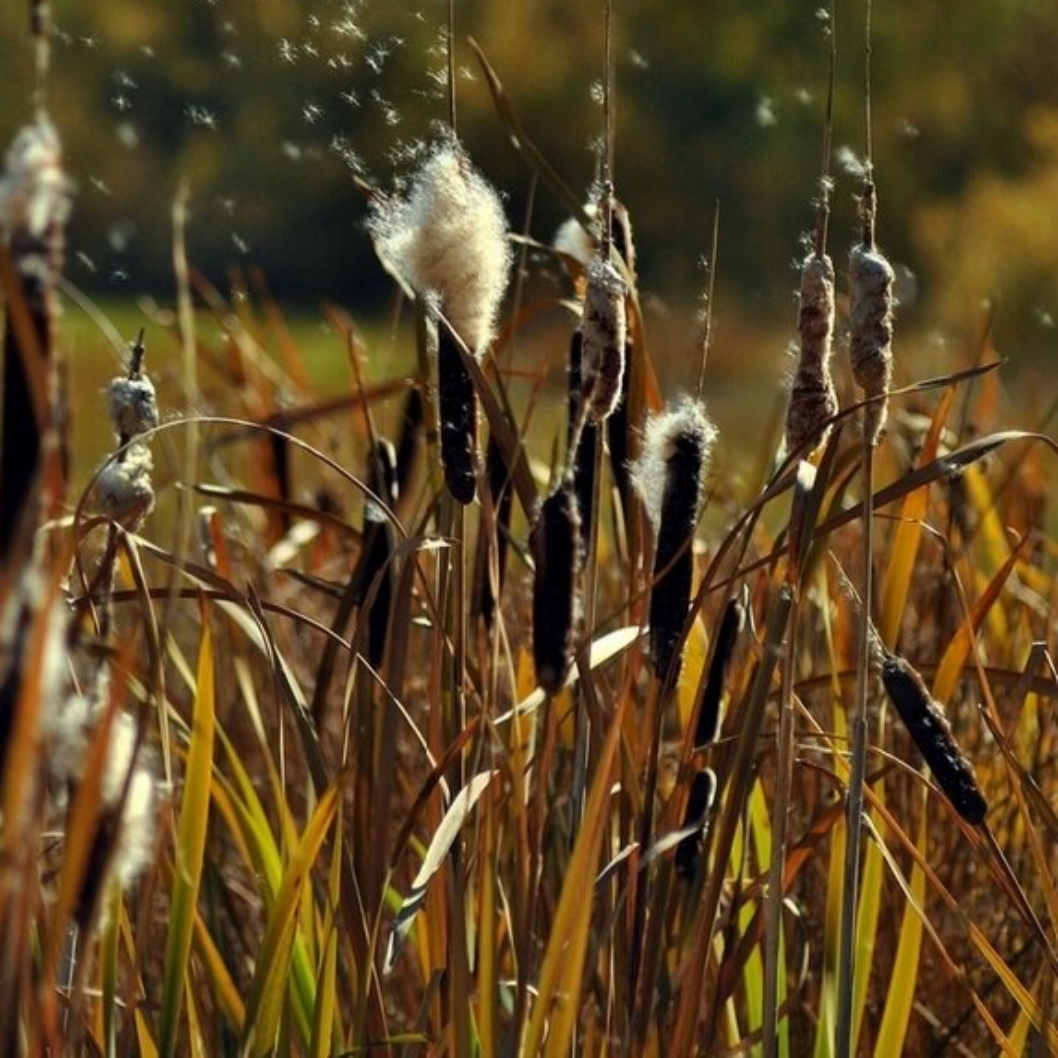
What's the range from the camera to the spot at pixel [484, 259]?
The estimated depth of the spot at pixel [484, 259] from the camera is 191.8 cm.

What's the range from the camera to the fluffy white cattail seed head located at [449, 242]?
The estimated depth of the fluffy white cattail seed head located at [449, 242] from the camera is 192.4 cm.

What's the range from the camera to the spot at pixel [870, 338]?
The estimated depth of the spot at pixel [870, 338] from the camera is 187.0 cm.

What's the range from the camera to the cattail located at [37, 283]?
The estimated depth of the cattail located at [37, 283] from the camera is 134.0 cm.

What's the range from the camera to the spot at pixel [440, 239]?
The estimated depth of the spot at pixel [440, 239] from the camera is 192.4 cm.

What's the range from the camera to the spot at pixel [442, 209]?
The estimated depth of the spot at pixel [442, 209] from the camera is 193.2 cm.

